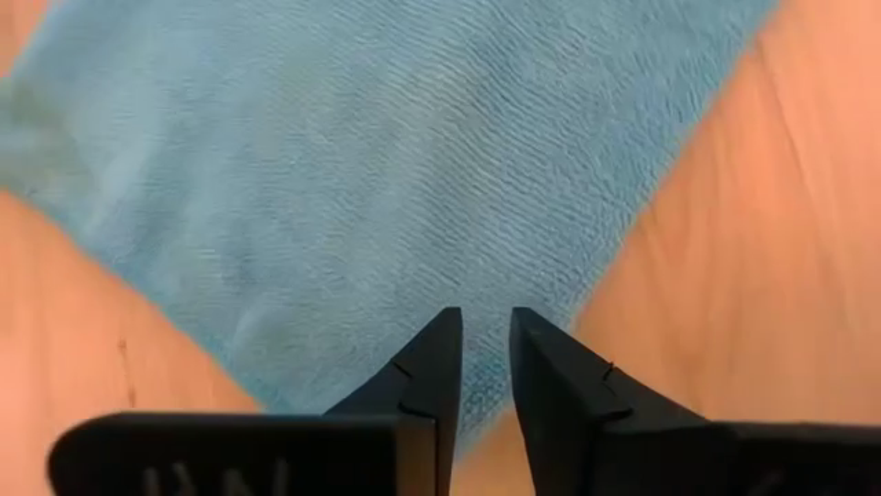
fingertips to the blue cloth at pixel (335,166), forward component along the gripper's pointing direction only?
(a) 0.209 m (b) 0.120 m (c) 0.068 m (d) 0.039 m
d
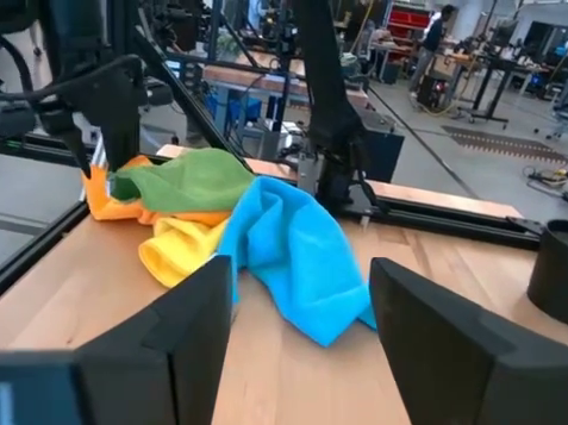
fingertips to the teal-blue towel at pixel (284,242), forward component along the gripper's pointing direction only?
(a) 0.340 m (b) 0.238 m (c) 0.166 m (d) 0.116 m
a
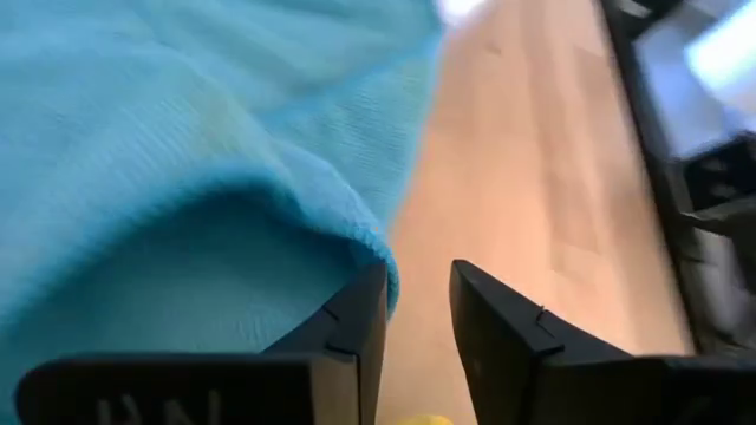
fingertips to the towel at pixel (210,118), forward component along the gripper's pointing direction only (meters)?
0.029 m
